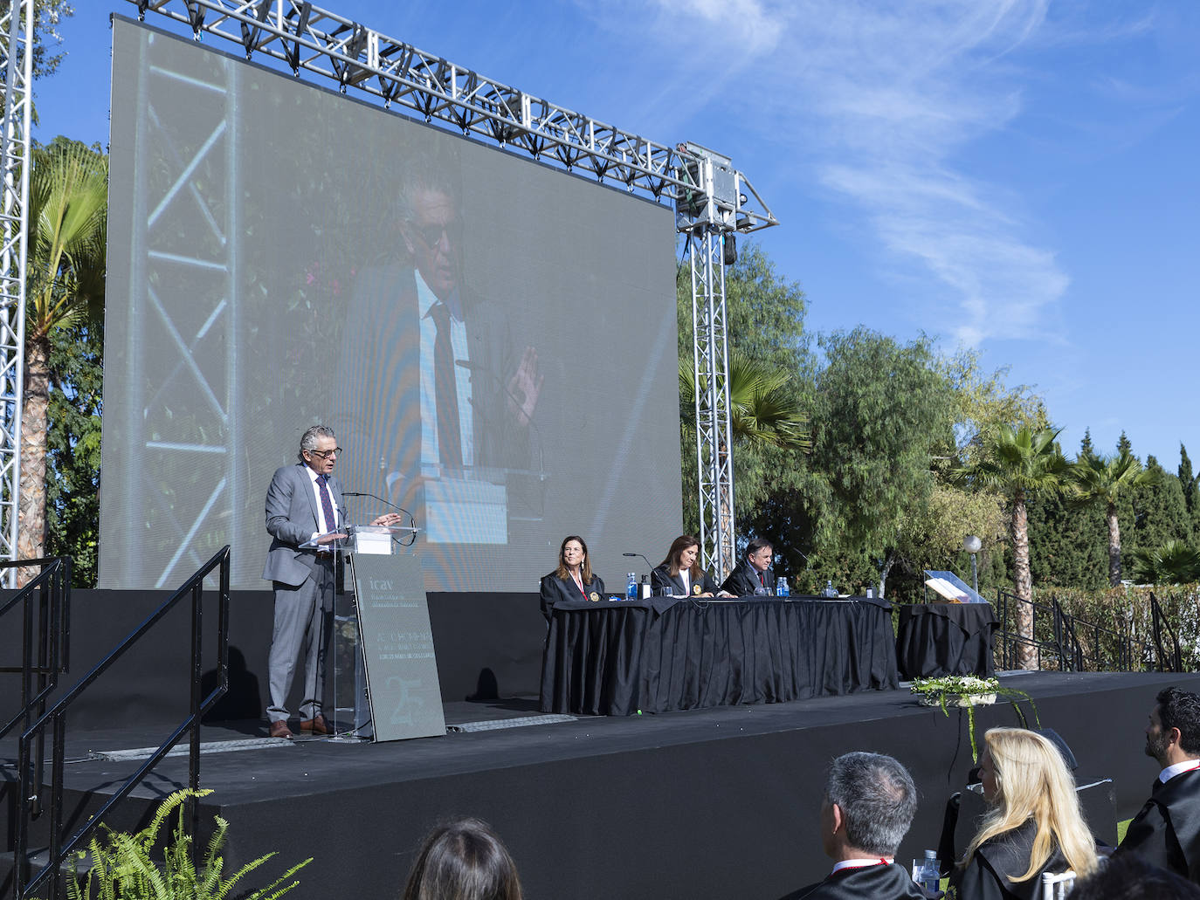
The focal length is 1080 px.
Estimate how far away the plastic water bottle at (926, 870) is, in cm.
303.1
